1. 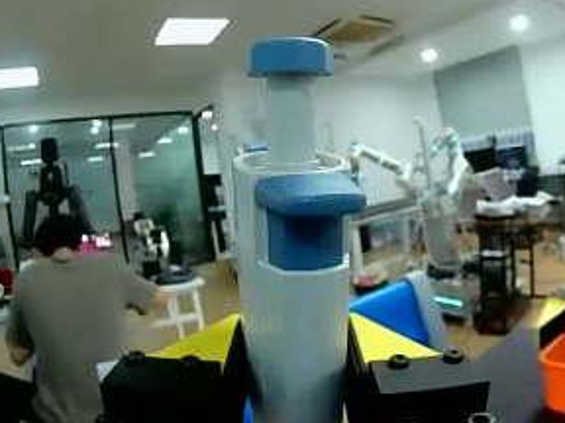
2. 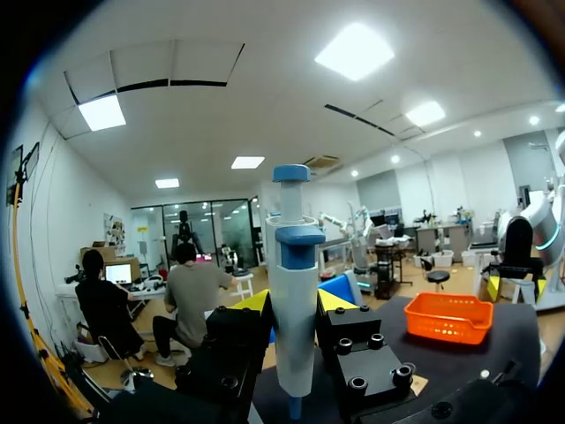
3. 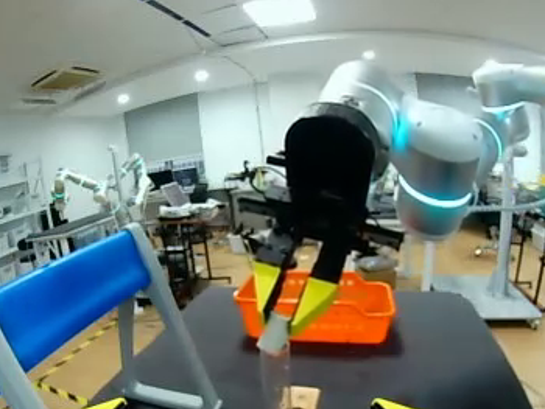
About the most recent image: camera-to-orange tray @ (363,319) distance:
0.53 metres
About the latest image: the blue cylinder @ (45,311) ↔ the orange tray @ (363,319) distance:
0.48 metres
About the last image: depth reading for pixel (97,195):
2.60 metres
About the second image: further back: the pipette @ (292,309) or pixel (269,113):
Pixel (269,113)
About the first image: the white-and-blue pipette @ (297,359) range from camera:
0.08 metres
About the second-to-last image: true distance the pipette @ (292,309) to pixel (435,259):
3.80 metres
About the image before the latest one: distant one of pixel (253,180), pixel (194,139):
Pixel (253,180)
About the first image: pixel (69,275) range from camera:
1.28 metres
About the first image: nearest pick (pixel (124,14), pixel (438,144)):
Pixel (124,14)
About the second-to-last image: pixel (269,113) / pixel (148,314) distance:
3.61 metres
